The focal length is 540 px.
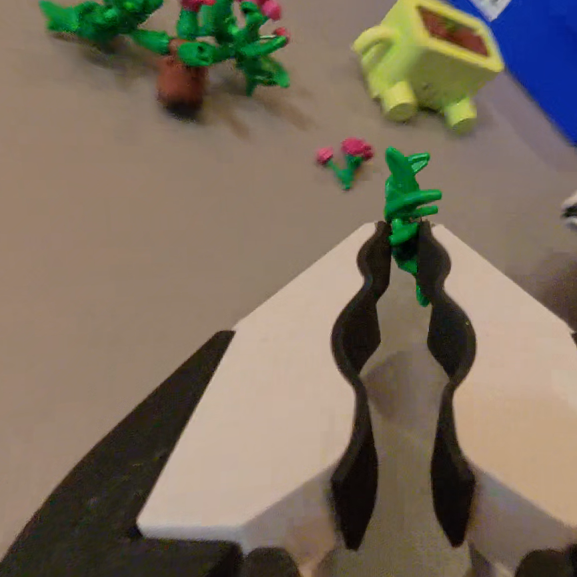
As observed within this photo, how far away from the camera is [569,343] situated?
8.3 cm

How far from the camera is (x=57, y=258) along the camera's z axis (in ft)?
0.54

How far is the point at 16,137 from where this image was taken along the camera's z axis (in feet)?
0.59

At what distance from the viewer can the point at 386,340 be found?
0.649ft

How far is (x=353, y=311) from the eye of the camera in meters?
0.10
